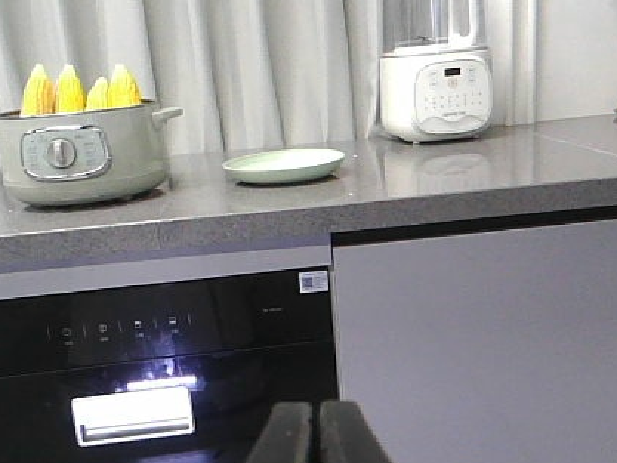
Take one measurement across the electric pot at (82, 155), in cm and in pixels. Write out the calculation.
True size ≈ 12.4 cm
Edges: (79, 113), (87, 201)
Size in the image = √((87 - 79)² + (201 - 113)²) = 88 px
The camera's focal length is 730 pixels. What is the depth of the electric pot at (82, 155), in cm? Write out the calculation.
Distance = focal length × true size / size in the image = 730 × 12.4 / 88 = 102.9 cm
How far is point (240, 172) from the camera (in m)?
1.138
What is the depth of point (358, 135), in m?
1.612
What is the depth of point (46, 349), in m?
1.019
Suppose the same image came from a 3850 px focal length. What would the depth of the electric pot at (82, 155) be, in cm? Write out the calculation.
Distance = focal length × true size / size in the image = 3850 × 12.4 / 88 = 542.5 cm
